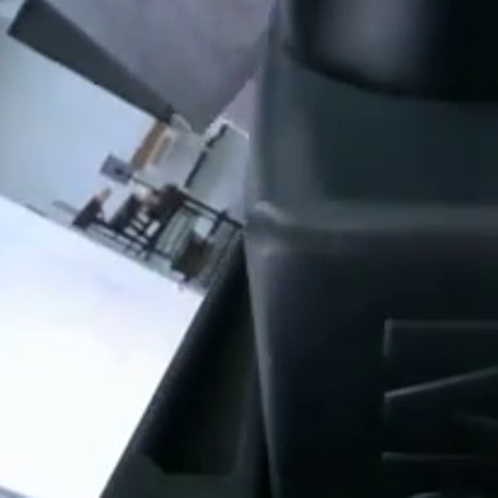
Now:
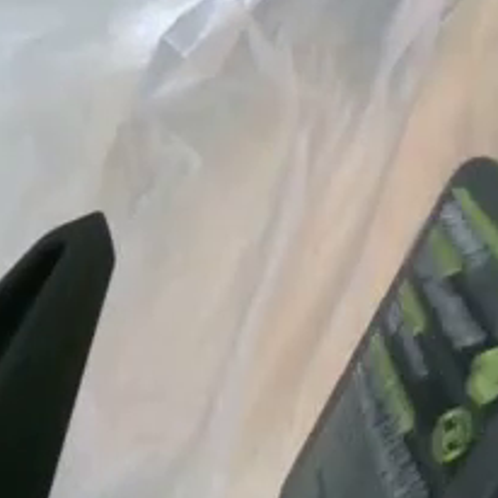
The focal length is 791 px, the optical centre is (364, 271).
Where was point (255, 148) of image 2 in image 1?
out of view
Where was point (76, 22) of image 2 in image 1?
hidden
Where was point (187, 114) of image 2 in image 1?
out of view
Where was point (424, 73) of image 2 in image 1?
out of view
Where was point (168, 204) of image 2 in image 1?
hidden
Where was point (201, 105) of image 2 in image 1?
out of view
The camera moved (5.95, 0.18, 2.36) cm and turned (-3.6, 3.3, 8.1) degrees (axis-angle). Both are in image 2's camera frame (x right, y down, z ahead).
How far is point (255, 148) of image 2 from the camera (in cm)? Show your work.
Same point in image 1: out of view, so can't triangulate
Depth by eye ≈ 19.8 cm
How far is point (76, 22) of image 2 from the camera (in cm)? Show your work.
Same point in image 1: hidden, so can't triangulate
Depth by eye ≈ 16.0 cm
